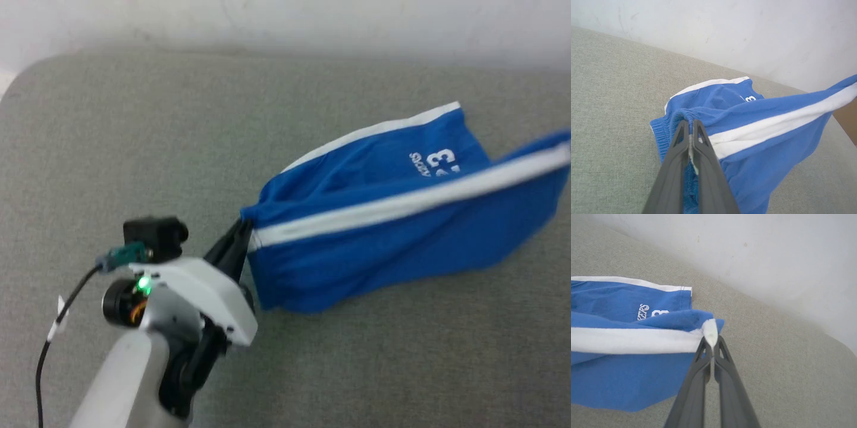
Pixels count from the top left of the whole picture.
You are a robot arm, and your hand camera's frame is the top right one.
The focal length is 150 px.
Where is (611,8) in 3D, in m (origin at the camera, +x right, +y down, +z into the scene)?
(-0.265, -0.259, 0.340)

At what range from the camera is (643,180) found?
0.501 feet

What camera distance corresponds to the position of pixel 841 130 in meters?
0.56

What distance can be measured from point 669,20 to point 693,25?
0.235 feet

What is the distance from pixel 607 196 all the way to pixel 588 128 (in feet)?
0.25

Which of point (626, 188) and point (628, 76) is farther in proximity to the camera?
point (628, 76)

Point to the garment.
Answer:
(759, 131)

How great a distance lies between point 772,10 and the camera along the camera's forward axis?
0.45 m

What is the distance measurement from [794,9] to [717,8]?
240mm

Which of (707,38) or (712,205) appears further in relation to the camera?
(707,38)

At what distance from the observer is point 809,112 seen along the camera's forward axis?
0.19 m

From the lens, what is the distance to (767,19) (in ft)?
1.53

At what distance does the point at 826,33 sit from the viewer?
561 millimetres

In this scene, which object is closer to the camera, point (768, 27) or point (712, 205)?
point (712, 205)

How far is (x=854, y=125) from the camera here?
3.013 feet

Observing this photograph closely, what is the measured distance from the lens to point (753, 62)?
61.2 cm

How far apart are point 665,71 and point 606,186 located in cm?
20.2

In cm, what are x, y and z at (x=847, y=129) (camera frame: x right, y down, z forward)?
(78.7, 13.1, 94.2)
